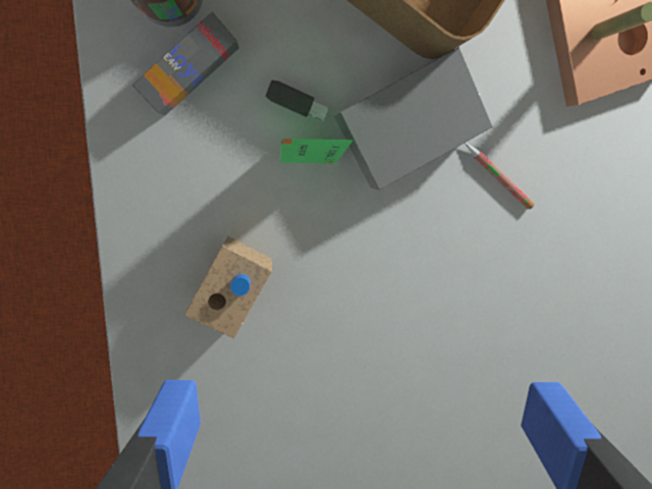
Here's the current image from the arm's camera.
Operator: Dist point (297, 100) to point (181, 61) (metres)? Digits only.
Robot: 0.100
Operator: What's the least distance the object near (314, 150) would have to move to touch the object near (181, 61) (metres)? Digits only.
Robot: 0.083
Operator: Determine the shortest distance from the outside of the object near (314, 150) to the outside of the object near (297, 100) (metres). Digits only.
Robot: 0.020
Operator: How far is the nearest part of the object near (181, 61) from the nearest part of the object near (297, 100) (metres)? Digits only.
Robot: 0.038
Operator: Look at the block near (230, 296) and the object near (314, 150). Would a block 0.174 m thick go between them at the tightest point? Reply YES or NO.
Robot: NO.
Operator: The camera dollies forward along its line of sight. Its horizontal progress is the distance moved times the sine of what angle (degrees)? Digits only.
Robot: 13
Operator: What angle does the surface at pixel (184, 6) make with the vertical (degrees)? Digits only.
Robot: 0
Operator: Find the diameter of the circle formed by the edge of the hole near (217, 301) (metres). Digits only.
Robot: 0.015
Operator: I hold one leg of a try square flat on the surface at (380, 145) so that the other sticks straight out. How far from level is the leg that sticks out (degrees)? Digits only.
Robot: 90
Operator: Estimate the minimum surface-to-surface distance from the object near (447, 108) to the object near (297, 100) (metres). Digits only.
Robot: 0.008
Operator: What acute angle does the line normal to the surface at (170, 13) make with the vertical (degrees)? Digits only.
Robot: 90
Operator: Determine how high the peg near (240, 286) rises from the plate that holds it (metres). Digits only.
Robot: 0.012
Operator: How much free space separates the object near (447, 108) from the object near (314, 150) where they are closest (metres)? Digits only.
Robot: 0.010
